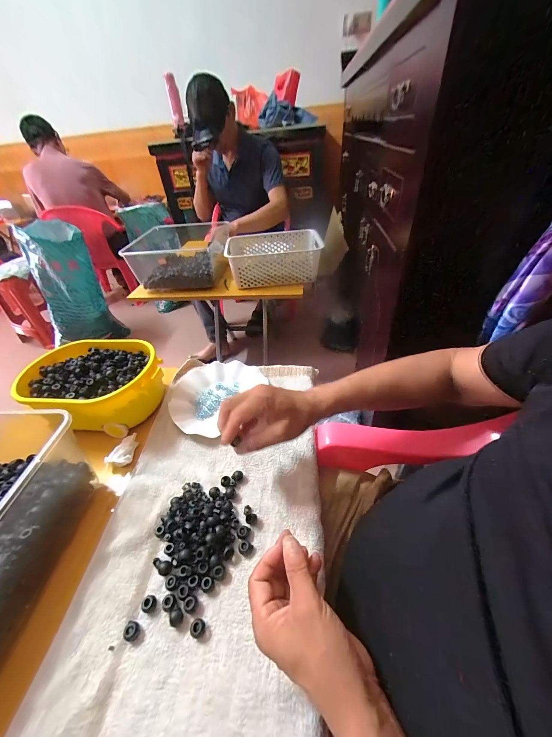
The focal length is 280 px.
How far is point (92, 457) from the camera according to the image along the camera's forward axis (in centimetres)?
48.2

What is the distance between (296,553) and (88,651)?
24.6cm

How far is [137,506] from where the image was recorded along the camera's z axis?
0.41 metres

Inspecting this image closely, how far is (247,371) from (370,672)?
45.7cm

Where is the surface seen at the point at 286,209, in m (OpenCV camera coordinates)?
(0.046, -0.719, 1.272)

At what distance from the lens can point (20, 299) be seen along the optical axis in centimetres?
158.4

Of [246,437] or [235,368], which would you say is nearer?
[246,437]

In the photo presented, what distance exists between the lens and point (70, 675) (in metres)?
0.28

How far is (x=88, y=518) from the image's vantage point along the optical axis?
41.3 centimetres

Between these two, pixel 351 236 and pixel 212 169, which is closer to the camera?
pixel 212 169

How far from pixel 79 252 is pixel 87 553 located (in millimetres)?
1384

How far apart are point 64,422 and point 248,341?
1283 millimetres

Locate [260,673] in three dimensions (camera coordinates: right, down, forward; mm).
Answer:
(-15, 294, 272)

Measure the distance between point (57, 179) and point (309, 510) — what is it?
217.1 cm

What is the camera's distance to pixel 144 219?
156.2 cm

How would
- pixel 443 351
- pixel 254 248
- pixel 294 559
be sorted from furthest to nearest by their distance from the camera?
pixel 254 248, pixel 443 351, pixel 294 559

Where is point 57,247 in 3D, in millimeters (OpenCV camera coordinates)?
(-966, -534, 1244)

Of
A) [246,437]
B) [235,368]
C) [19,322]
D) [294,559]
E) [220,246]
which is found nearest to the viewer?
[294,559]

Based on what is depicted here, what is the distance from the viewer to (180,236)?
63.68 inches

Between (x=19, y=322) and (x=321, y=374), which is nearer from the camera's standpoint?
(x=321, y=374)

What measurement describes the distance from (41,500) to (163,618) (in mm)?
199

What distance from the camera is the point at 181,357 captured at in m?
2.14

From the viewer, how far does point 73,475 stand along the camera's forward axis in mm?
380
